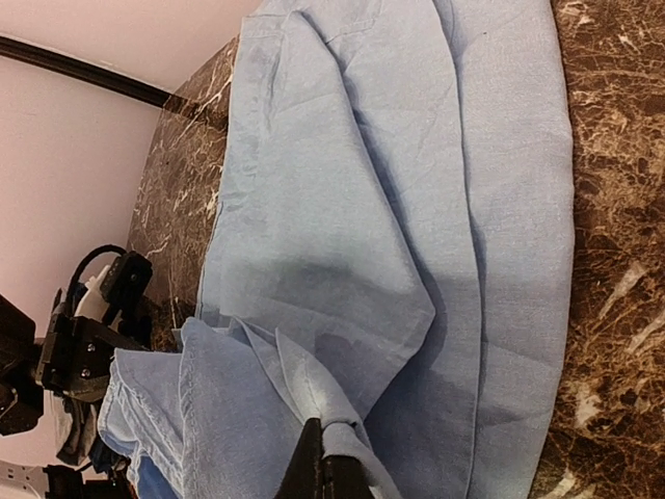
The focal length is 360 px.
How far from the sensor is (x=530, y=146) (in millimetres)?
114

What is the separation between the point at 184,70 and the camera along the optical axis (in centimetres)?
57.2

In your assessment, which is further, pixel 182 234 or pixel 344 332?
pixel 182 234

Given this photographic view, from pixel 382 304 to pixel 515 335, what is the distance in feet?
0.178

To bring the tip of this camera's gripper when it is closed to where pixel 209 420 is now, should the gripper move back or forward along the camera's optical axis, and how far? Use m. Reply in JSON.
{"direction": "forward", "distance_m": 0.018}

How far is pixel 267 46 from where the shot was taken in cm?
28.0

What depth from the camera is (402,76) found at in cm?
16.2

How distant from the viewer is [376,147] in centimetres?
16.6

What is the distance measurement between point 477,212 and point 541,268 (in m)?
0.033

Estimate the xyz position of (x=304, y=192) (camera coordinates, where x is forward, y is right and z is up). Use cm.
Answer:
(19.1, -1.0, 3.1)

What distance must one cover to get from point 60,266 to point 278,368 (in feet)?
2.239

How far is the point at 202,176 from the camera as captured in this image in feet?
1.204

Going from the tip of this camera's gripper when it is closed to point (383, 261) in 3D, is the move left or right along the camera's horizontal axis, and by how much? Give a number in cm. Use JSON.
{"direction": "right", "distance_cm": 2.4}

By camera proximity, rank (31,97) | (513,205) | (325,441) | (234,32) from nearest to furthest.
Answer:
(325,441) → (513,205) → (234,32) → (31,97)

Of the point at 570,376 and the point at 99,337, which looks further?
the point at 99,337

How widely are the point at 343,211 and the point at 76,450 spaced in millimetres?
474

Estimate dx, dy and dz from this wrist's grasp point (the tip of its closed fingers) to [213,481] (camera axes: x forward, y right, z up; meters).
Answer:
(0.002, -0.036, -0.023)

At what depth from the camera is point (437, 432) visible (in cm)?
11.7

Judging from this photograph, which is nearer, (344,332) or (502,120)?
(502,120)

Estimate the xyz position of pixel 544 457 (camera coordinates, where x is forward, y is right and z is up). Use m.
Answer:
(0.093, 0.078, -0.073)

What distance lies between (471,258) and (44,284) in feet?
2.468

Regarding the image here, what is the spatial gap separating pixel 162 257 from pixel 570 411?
0.437 metres

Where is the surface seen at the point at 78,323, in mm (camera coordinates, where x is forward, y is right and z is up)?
(237, -198, -59)

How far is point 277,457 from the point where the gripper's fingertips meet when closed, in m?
0.025

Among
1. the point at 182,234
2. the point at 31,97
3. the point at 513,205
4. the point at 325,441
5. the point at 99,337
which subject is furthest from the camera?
the point at 31,97

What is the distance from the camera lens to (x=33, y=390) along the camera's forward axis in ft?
0.870

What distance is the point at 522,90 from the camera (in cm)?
11.7
